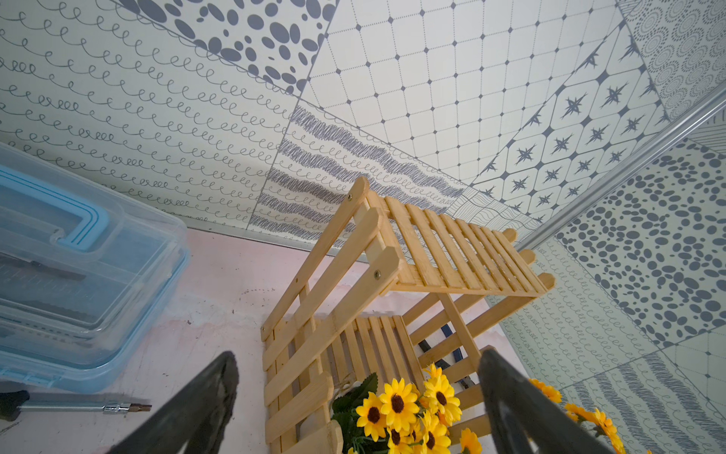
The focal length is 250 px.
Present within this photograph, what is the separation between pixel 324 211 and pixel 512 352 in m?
0.646

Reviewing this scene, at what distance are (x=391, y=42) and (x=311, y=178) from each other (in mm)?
238

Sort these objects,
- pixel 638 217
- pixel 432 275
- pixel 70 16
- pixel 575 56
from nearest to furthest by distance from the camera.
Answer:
pixel 432 275 → pixel 70 16 → pixel 575 56 → pixel 638 217

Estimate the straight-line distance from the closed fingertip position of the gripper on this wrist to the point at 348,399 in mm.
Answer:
214

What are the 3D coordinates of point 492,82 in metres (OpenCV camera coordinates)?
(0.227, -0.219, 0.428)

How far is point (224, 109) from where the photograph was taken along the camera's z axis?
36.2cm

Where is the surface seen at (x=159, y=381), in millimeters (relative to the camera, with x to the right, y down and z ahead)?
(-228, 173, 292)

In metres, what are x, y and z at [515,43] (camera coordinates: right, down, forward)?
(0.244, -0.258, 0.394)

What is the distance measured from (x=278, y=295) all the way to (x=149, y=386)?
192 millimetres

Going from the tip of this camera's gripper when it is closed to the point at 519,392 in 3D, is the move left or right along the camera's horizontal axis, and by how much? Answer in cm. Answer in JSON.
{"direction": "right", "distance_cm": 4.7}

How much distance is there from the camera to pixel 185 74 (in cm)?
32.4

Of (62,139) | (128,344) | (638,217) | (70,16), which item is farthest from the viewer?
(638,217)

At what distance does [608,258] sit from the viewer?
661mm

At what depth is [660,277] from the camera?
0.579 metres

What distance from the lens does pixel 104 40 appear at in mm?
286

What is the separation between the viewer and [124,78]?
1.028ft

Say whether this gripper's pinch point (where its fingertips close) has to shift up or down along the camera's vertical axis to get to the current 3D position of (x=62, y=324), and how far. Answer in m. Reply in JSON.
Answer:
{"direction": "down", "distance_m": 0.031}

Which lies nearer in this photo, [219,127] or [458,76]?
[219,127]

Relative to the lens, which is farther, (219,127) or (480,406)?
(480,406)

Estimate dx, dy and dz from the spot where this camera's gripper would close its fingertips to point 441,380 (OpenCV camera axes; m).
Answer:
(0.082, 0.095, 0.153)

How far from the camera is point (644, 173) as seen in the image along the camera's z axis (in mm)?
639

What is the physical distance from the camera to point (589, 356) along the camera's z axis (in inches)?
25.64

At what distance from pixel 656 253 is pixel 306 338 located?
81.8 cm

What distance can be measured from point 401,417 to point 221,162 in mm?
407

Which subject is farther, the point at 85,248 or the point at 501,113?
the point at 501,113

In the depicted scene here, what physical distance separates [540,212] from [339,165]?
24.64 inches

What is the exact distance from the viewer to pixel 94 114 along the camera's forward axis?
1.085ft
